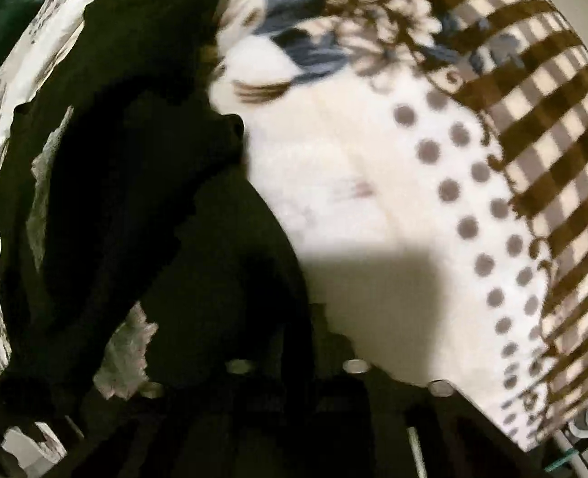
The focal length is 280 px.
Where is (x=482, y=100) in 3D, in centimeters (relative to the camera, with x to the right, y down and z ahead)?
(8.8, -6.5, 9.5)

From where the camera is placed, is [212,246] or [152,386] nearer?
[152,386]

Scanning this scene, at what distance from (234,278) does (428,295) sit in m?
0.087

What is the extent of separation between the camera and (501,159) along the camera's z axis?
0.317 feet

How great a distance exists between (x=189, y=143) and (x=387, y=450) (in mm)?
131

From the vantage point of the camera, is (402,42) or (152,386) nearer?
(152,386)

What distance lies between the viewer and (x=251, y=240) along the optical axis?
11.7cm

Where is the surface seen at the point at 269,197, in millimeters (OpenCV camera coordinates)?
(-12, -19, 129)

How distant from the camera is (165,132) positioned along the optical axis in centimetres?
11.1

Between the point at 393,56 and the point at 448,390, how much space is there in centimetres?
13.9

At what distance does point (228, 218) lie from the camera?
0.119 meters

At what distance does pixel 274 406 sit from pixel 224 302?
5.8 centimetres

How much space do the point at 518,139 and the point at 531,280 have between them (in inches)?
2.67

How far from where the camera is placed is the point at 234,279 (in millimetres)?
115

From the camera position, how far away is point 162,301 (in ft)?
0.384

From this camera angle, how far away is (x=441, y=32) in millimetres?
96

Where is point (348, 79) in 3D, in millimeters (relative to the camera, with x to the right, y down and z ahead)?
(26, -76, 114)

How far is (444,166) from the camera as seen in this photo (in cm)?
10.6

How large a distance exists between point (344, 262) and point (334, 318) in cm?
2.7

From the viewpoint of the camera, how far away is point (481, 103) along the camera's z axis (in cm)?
9.6
